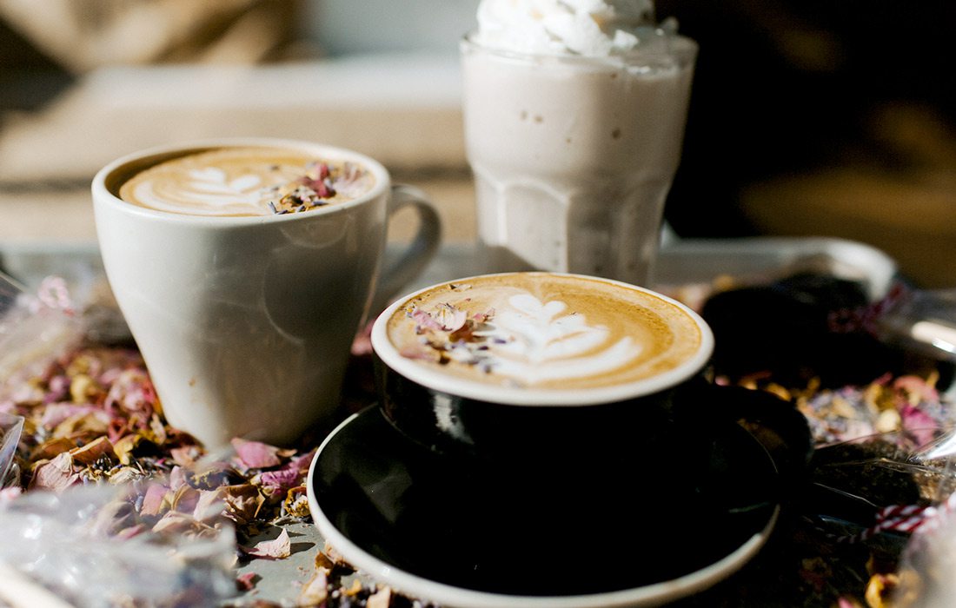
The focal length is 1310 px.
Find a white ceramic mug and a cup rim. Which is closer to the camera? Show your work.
White ceramic mug: pixel (250, 296), depth ≈ 41.5 cm
Cup rim: pixel (541, 393), depth ≈ 35.3 cm
Compare the depths: 35.3 < 41.5
Closer to the camera: cup rim
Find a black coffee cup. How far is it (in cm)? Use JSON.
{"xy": [515, 399], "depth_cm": 35.1}
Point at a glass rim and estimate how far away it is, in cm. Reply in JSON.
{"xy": [629, 57], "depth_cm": 47.1}
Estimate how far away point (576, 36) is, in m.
0.47
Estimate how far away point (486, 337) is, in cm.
38.9
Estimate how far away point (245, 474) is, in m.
0.43
